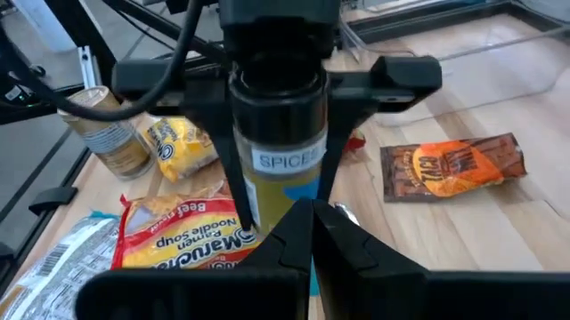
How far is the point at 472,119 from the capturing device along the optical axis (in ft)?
1.129

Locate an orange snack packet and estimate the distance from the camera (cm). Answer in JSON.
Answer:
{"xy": [453, 167], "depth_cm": 28.6}

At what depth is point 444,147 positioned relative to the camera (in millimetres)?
310

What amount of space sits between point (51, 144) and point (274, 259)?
274.5cm

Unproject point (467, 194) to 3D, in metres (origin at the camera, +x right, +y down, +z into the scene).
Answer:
(0.174, 0.032, 0.275)

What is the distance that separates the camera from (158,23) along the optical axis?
0.486 meters

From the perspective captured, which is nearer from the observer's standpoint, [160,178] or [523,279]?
[523,279]

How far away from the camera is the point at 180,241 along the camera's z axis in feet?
0.806

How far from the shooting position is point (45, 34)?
318.0 centimetres

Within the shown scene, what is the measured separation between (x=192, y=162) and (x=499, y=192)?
323mm

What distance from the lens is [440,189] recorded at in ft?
0.920

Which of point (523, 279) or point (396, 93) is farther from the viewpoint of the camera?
point (396, 93)

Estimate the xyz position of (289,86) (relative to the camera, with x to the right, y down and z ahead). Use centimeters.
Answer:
(0.2, -3.0, 11.6)

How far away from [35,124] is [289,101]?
10.459 ft

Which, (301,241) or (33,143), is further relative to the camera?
(33,143)

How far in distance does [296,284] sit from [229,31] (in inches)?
4.35

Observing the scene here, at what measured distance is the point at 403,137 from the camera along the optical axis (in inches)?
13.62

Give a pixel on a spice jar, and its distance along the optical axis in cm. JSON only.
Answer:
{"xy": [284, 169], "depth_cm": 12.9}

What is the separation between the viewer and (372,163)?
0.327m
